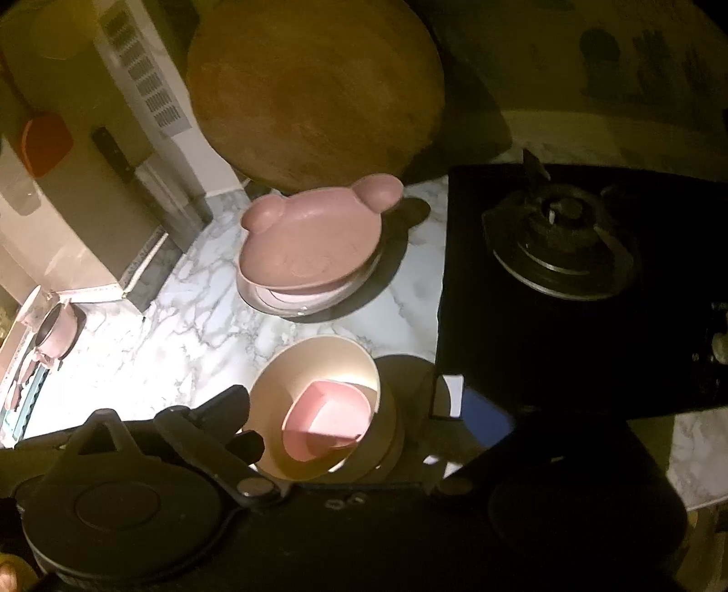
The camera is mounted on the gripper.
[INFO] pixel of the black hob: [568, 282]
